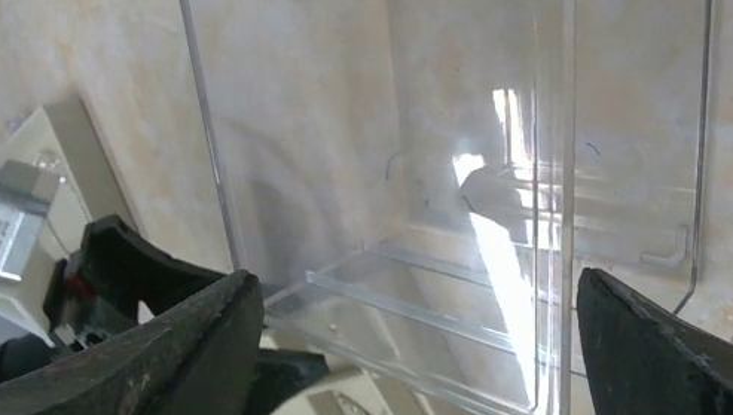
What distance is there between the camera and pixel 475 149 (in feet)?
0.917

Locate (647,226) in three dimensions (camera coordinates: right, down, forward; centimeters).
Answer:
(10.7, 0.7, 23.4)

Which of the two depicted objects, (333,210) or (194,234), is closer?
(333,210)

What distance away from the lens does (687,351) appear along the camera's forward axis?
0.091 m

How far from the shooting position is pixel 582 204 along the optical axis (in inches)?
9.86

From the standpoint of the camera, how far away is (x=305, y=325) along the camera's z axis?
40.3 centimetres

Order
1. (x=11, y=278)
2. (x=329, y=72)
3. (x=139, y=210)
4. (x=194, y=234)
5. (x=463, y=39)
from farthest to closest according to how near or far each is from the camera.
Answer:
(x=139, y=210) > (x=194, y=234) > (x=329, y=72) > (x=11, y=278) > (x=463, y=39)

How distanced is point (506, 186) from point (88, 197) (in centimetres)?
37.1

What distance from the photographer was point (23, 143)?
23.40 inches

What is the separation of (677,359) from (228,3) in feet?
1.076

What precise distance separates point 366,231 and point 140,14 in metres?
0.216

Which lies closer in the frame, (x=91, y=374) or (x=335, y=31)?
(x=91, y=374)

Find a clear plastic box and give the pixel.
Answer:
(445,100)

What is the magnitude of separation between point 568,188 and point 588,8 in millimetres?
70

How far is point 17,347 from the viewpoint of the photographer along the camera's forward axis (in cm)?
33.3

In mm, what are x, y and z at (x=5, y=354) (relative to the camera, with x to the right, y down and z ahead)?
(-175, 72, 334)

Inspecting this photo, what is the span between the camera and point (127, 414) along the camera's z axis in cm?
8.7

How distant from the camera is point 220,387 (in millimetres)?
123
